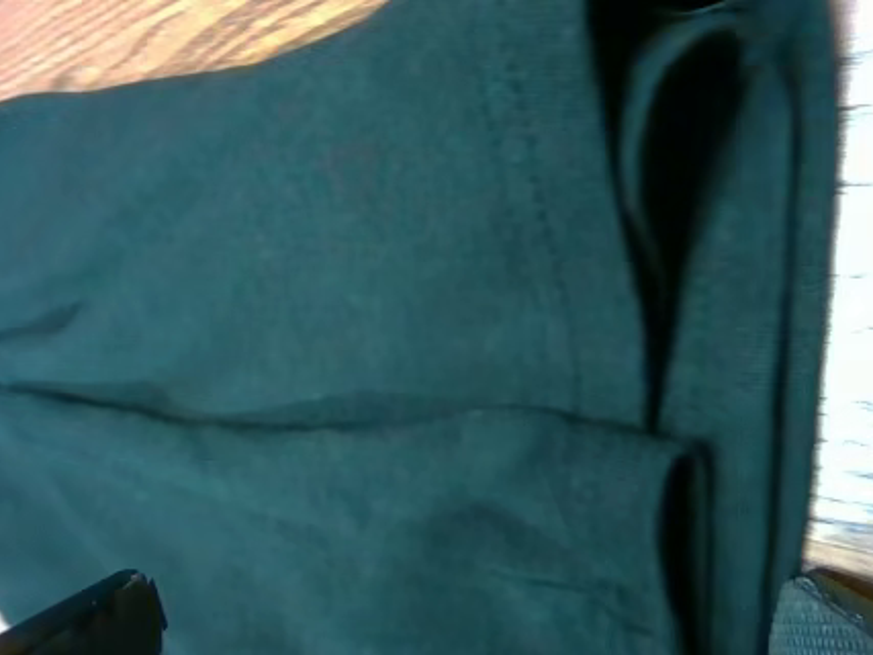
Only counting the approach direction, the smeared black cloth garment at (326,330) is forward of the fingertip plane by 7 cm.
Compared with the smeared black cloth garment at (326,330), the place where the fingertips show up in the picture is lower.
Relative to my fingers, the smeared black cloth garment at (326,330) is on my left.
